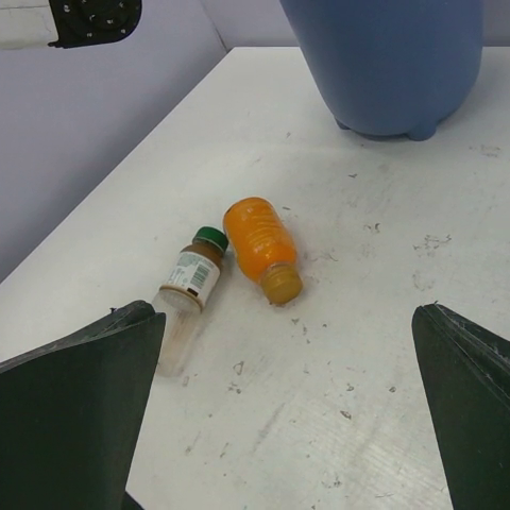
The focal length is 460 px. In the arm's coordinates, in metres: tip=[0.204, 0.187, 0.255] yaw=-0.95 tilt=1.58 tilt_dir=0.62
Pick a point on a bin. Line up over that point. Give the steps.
Bin: at (385, 64)
Spot straight below the gripper: (417, 494)
Error right in the picture: about 0.051 m, ignoring height (the point only appears left of the landing spot because of the viewpoint)
Error up in the picture: about 0.383 m
Picture right, in the arm's axes = (cos(yaw), sin(yaw)) = (cos(-0.95), sin(-0.95)) = (0.582, -0.813)
Picture up, in the arm's axes = (-sin(yaw), cos(yaw)) = (0.813, 0.582)
Move = error right * picture right + error up * picture up = 0.051 * (0.582, -0.813) + 0.383 * (0.813, 0.582) = (0.341, 0.181) m
Goal = tip + move = (0.204, 0.187) + (0.341, 0.181) = (0.545, 0.368) m
Length of the move = sqrt(0.341^2 + 0.181^2) = 0.386 m
Lined up before moving (within 0.02 m)? 0.386 >= 0.02, so no
